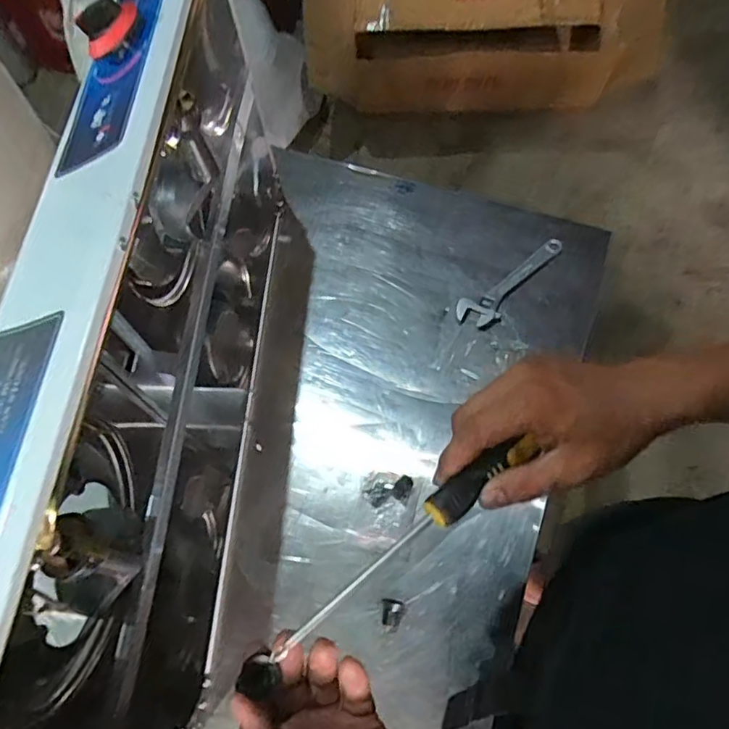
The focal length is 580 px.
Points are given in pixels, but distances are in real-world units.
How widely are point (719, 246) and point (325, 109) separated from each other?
1.274 m

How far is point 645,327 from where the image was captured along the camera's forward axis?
166.1 cm

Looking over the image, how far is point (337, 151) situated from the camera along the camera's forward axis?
6.788ft

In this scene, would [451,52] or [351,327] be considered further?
[451,52]

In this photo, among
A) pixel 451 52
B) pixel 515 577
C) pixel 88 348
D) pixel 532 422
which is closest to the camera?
pixel 532 422

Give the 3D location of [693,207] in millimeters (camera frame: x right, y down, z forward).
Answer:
(985, -469, 1722)

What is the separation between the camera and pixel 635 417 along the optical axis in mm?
349

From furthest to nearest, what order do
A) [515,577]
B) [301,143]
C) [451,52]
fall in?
[301,143], [451,52], [515,577]

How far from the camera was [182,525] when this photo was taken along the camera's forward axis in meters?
0.785

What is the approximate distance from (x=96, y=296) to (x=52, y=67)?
2255mm

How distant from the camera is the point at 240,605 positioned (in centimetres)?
65.1

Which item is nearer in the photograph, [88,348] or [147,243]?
[88,348]

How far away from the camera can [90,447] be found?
56.7 centimetres

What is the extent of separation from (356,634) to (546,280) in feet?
1.703

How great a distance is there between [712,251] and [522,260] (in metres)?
1.150

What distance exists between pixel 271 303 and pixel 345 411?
19.2cm

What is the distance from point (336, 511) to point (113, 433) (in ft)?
0.871

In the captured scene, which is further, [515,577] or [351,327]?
[351,327]

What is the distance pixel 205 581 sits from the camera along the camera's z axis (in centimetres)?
82.7

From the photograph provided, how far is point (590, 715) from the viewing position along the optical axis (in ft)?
1.199

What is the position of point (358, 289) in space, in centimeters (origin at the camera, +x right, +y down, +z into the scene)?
(-0.9, -10.7, 82.3)

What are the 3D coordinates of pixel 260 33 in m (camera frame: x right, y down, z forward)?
(-0.293, -0.933, 1.624)

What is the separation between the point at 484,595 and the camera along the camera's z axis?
0.642m
